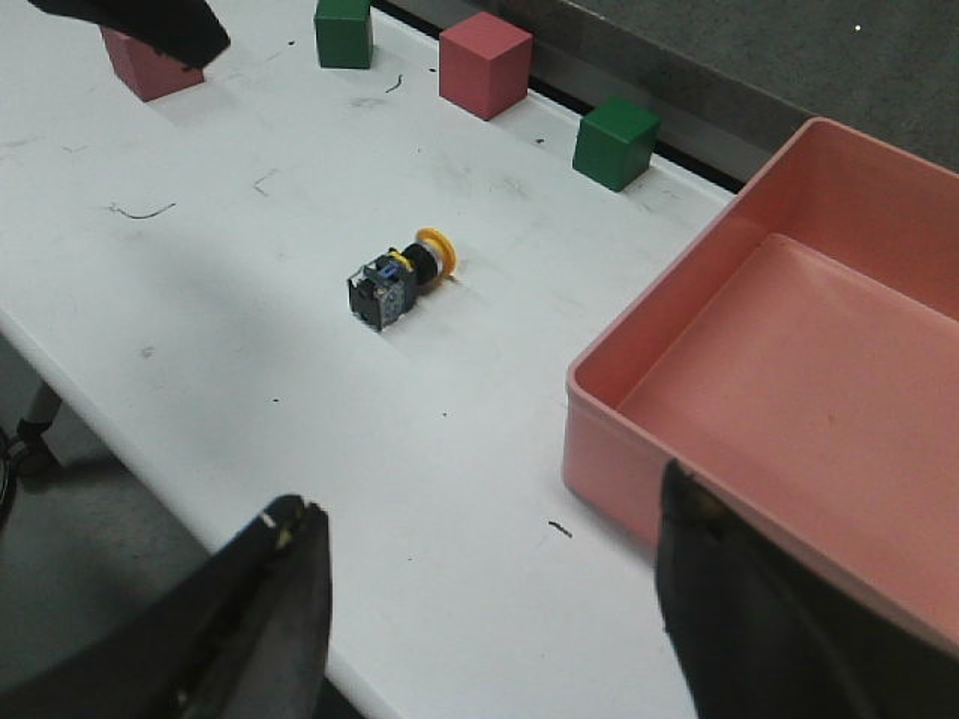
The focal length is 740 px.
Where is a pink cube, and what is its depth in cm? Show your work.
Position in the image: (484, 51)
Edges: (441, 62), (530, 69)
Apparent size = √((530 − 441)² + (69 − 62)²) = 89 px
True size ≈ 8.0 cm
Distance from the camera = focal length × true size / apparent size = 740 × 8.0 / 89 = 66.5 cm
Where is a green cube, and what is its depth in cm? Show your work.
Position in the image: (618, 134)
Edges: (597, 180), (633, 103)
Apparent size = √((633 − 597)² + (180 − 103)²) = 85 px
True size ≈ 6.8 cm
Distance from the camera = focal length × true size / apparent size = 740 × 6.8 / 85 = 59.2 cm
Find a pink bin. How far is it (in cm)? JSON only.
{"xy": [784, 363], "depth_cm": 50.4}
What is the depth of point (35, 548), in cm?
115.7
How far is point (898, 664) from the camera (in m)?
0.067
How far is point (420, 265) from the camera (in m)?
0.513
